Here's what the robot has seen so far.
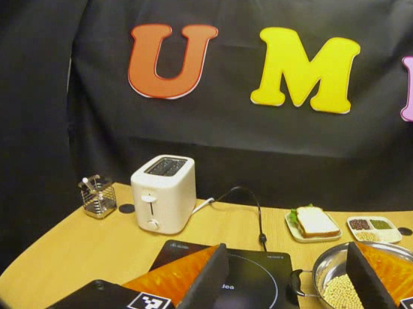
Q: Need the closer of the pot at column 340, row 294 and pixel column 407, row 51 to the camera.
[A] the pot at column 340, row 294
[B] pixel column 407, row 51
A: A
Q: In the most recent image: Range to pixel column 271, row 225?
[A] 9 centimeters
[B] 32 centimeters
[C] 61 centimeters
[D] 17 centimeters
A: C
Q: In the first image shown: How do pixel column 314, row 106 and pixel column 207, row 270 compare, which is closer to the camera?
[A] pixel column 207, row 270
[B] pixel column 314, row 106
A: A
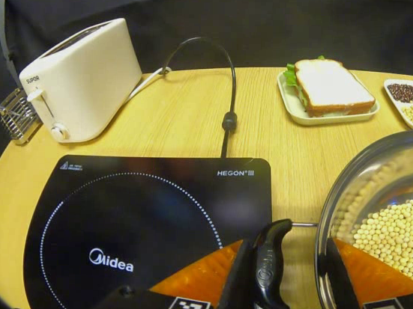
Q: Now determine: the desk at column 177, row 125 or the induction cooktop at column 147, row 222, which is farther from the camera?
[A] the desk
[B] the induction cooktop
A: A
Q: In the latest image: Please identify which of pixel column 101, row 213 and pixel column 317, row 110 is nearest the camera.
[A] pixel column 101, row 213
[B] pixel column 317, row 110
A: A
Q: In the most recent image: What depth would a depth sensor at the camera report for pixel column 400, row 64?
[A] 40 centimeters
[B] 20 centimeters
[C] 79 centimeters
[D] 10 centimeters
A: A
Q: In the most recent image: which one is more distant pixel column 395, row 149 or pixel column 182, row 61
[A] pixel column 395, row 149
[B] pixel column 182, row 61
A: B
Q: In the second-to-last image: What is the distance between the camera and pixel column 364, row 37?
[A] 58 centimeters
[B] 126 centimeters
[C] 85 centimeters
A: A
